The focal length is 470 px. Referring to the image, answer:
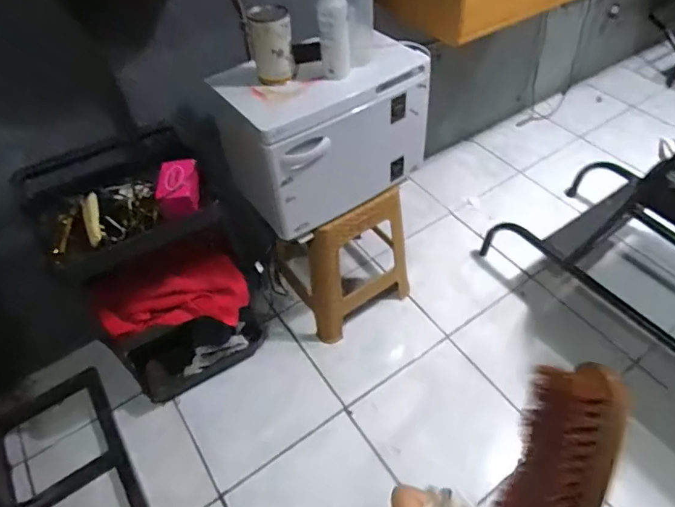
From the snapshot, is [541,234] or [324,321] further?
[541,234]

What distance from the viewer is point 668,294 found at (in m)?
1.596

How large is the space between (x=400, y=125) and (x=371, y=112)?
0.109m

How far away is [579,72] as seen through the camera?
87.43 inches

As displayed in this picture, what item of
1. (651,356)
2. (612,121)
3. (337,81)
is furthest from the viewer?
(612,121)

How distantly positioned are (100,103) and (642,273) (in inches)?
68.95

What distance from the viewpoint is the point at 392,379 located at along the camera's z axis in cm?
138.1

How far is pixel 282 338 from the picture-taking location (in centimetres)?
150.6

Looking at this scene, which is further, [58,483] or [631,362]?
[631,362]

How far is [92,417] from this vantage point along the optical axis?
1379 mm

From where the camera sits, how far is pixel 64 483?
1266 mm

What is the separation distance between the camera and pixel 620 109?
2.217 meters

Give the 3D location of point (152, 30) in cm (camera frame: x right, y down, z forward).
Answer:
(-39.6, -47.8, 101.8)

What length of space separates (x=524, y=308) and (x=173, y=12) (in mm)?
1289

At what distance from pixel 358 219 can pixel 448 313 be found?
1.913ft

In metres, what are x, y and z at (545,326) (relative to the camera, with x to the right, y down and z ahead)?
(0.699, 0.245, 1.575)

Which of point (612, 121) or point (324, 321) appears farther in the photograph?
point (612, 121)

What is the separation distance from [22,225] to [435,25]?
123.4 cm

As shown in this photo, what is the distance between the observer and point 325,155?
106.2cm

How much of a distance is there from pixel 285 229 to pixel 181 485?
72.2cm

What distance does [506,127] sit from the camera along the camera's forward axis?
2.153 m

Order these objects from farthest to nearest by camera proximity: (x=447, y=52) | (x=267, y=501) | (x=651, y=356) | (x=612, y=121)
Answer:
(x=612, y=121), (x=447, y=52), (x=651, y=356), (x=267, y=501)

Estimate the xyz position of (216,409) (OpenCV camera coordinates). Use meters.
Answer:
(-0.346, 0.450, 1.366)
